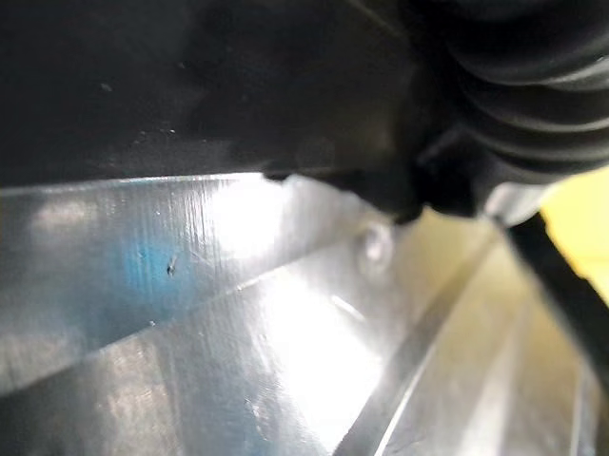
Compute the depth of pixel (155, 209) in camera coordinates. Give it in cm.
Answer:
roughly 5.8 cm
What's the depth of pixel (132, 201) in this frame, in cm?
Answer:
roughly 5.5 cm
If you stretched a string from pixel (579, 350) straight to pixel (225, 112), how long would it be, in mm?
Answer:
roughly 232 mm
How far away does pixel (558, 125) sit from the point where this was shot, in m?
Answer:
roughly 0.067 m
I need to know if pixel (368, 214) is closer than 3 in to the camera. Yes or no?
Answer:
no
